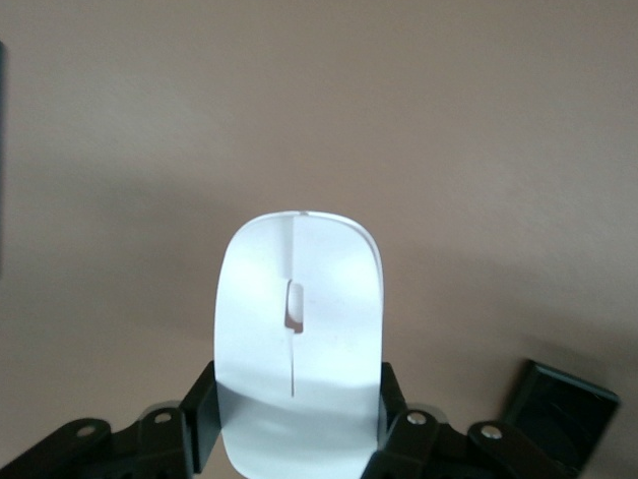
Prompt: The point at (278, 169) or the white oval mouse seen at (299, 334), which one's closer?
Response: Looks like the white oval mouse seen at (299, 334).

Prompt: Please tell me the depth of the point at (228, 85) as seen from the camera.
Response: About 316 mm.

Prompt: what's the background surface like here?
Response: It's a plain beige-brown surface with soft shadows on it.

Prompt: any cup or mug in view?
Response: No, there's no cup or mug in view.

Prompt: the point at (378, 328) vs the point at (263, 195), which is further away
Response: The point at (263, 195) is more distant.

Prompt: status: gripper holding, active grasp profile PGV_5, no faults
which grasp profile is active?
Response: The active grasp profile is PGV_5.

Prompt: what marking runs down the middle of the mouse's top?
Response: a thin seam line

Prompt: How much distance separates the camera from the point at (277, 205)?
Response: 323 mm or so.

